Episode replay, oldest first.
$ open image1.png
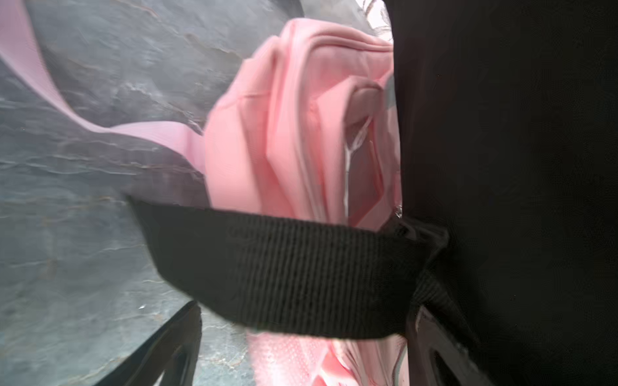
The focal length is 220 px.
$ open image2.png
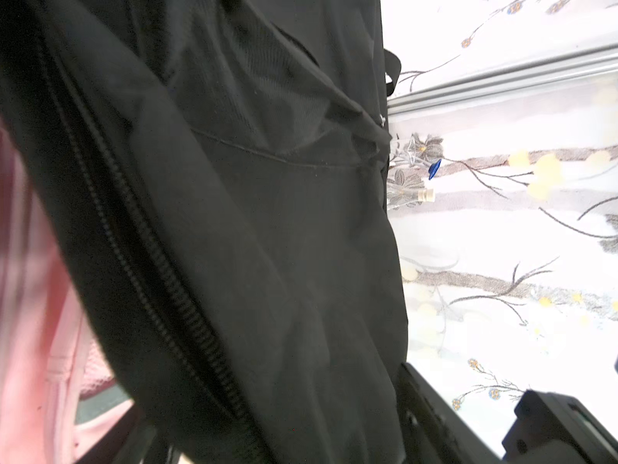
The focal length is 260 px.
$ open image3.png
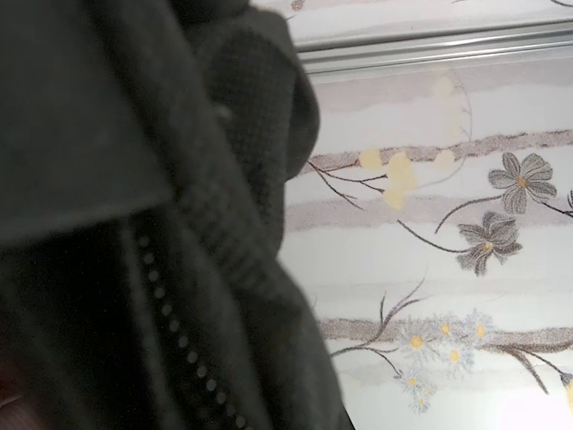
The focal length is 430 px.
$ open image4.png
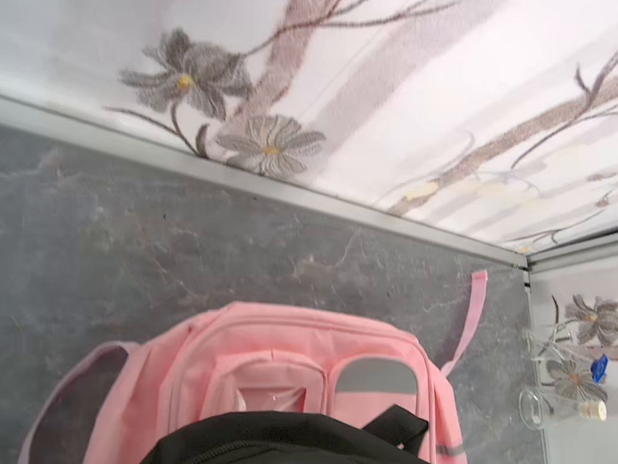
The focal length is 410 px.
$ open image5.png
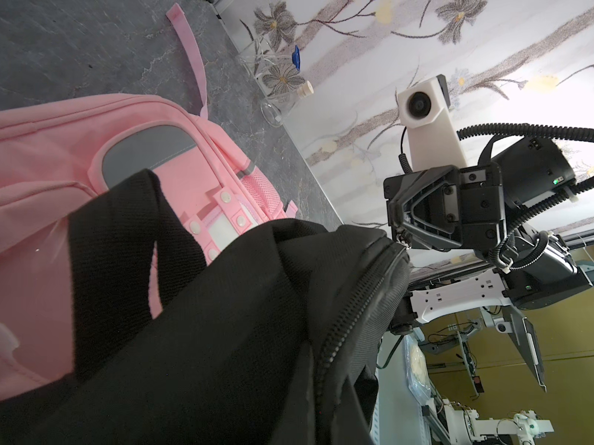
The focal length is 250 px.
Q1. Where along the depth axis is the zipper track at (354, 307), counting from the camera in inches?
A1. Roughly 3.6 inches.

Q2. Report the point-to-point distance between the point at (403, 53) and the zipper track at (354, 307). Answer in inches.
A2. Roughly 25.6 inches.

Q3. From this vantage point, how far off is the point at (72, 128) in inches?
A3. Roughly 8.3 inches.

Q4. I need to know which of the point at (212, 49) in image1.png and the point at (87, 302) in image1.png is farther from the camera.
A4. The point at (212, 49) in image1.png.

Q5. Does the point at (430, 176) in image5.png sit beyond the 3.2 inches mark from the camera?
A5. Yep.

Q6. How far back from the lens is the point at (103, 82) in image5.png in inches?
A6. Roughly 11.6 inches.

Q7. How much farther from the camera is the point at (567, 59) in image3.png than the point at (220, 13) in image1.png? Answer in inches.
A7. 21.4 inches.

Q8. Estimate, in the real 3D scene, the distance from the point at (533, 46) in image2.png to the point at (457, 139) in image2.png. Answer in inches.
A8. Roughly 7.7 inches.

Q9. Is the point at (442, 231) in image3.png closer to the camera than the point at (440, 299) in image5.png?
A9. Nope.

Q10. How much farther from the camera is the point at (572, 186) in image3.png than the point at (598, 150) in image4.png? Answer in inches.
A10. 10.3 inches.

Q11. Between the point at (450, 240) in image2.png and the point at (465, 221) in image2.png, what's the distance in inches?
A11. Roughly 2.1 inches.

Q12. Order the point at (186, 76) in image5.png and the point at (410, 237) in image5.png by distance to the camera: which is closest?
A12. The point at (410, 237) in image5.png.

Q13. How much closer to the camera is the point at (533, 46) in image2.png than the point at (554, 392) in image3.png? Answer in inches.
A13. 6.6 inches.

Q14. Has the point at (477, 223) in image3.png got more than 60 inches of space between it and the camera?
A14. Nope.

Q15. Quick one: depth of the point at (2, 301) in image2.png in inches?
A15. Roughly 3.3 inches.

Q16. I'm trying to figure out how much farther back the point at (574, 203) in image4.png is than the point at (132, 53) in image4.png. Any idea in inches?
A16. Roughly 9.5 inches.

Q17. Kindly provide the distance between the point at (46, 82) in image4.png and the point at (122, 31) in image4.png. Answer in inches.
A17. Roughly 3.3 inches.

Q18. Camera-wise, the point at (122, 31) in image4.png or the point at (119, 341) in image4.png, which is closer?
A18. The point at (122, 31) in image4.png.

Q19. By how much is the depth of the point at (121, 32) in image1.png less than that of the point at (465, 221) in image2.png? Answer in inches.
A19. 19.8 inches.

